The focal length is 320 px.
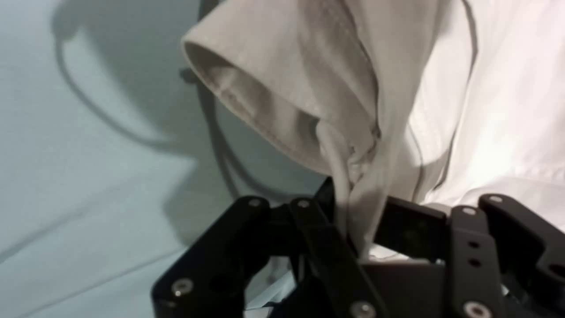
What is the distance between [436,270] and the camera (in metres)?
0.087

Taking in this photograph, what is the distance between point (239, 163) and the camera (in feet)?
0.860

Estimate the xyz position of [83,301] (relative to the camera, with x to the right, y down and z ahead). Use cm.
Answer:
(-20.5, 14.4, 33.1)

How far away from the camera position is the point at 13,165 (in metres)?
0.283

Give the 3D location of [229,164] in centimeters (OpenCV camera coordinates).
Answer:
(-4.4, 0.3, 26.3)

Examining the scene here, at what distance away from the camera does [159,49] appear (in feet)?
0.777

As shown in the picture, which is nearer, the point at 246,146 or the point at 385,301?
the point at 385,301

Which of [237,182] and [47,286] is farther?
[47,286]

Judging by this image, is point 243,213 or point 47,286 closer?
point 243,213

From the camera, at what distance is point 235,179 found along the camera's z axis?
267 millimetres

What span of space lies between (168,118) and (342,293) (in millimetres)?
217

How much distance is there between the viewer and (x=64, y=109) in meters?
0.260

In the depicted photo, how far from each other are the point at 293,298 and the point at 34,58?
277 millimetres

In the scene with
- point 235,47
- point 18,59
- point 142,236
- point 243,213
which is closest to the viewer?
point 243,213

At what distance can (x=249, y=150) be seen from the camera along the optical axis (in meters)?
0.257

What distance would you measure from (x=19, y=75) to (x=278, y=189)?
22.1cm

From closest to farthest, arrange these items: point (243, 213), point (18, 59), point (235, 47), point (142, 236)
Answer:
point (243, 213) → point (235, 47) → point (18, 59) → point (142, 236)

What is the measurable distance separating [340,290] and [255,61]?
0.107 metres

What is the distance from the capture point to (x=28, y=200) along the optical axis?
0.966 ft

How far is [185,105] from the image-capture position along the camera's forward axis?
0.249 meters

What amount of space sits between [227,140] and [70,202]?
6.26 inches

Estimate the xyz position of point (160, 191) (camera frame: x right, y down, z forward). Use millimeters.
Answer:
(-106, 27, 278)

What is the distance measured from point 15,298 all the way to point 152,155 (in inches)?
9.48
